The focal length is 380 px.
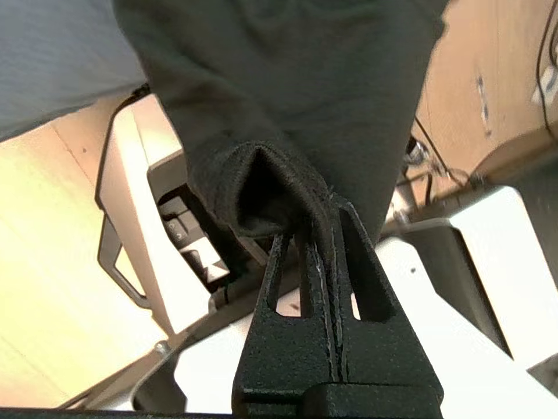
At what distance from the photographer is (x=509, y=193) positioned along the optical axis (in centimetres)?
28.2

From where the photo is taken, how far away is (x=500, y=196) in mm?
280

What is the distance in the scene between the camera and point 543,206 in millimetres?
293

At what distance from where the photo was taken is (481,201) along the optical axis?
278 millimetres
